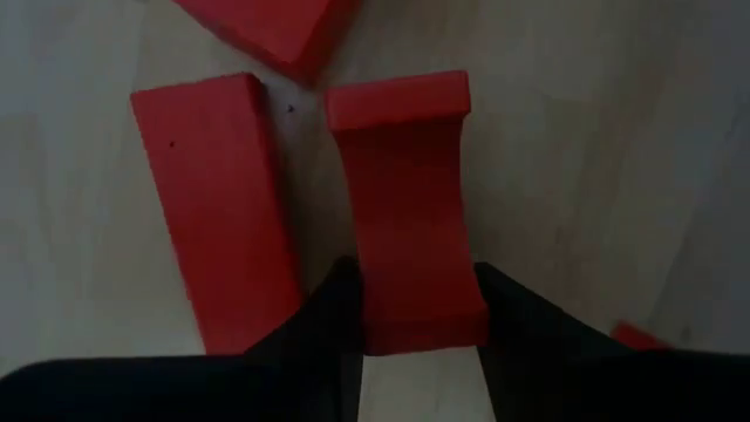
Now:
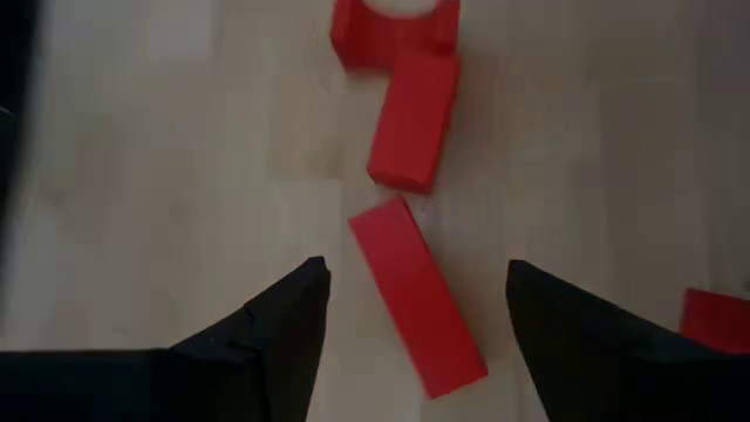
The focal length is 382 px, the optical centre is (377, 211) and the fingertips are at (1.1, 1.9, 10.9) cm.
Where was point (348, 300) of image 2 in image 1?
[124, 232]
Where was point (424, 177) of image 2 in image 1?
[295, 55]
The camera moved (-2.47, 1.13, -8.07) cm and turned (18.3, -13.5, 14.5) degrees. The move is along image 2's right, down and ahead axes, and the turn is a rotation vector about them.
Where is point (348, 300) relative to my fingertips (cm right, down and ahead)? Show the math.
Same point in image 1: (124, 232)
Lens distortion: small
Corrected for the turn = (124, 232) rotated by (-18.3, 13.5, -14.5) degrees = (249, 402)
Shift in y = 402 − 300 = 102 px
Pixels from centre = 402 − 211 = 191 px
Depth = (focal length × move down − pixels from centre × move ahead) ÷ shift = (382 × 1.13 − 191 × (-8.07)) ÷ 102 = (431.66 − (-1541.37)) ÷ 102 = 1973.03 ÷ 102 = 19.3 cm
Right of the camera = (x − centre x) × depth ÷ focal length = (348 − 377) × 19.3 ÷ 382 = -1.5 cm
Down from the camera = (y − centre y) × depth ÷ focal length = (300 − 211) × 19.3 ÷ 382 = 4.5 cm
Offset = (right, down, depth) − fingertips = (-1.5, 4.5, 19.3) − (1.1, 1.9, 10.9) = (-2.6, 2.6, 8.4) cm
Between the fingers? no
